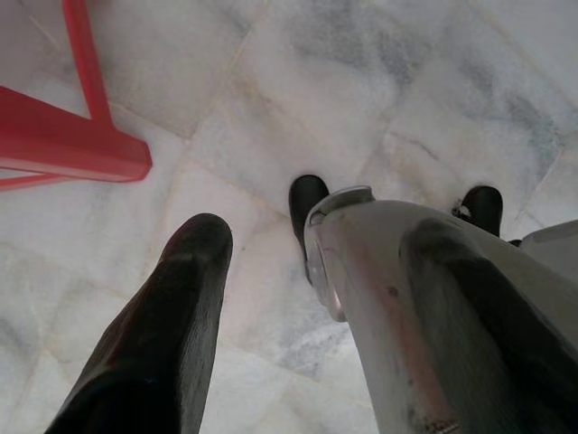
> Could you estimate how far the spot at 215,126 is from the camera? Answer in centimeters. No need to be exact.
Around 59cm
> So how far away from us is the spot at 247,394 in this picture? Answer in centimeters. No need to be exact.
Around 66cm
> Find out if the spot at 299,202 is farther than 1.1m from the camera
No
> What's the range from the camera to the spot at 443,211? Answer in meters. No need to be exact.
Around 0.63m
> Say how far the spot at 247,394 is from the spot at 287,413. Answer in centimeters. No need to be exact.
Around 8cm
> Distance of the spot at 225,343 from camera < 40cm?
No
